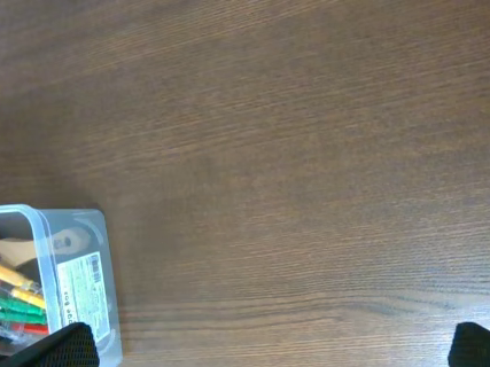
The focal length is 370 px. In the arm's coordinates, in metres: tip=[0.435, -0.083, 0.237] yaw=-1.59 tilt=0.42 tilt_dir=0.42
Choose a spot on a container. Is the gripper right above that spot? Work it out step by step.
Container: pixel (71, 270)
Going straight down, the gripper lands at: (320, 231)
Offset right in the image ≈ -0.203 m
Offset up in the image ≈ -0.031 m
Image right, in the arm's axes = (cos(yaw), sin(yaw)) = (cos(-1.59), sin(-1.59)) = (-0.019, -1.000)
Image up, in the arm's axes = (-sin(yaw), cos(yaw)) = (1.000, -0.019)
Move = offset right * image right + offset up * image up = -0.203 * (-0.019, -1.000) + (-0.031) * (1.000, -0.019) = (-0.027, 0.204) m
Target = tip + move = (0.435, -0.083) + (-0.027, 0.204) = (0.408, 0.121) m
Distance to move = sqrt((-0.027)^2 + 0.204^2) = 0.206 m
Lined up (within 0.02 m)? 0.206 >= 0.02, so no
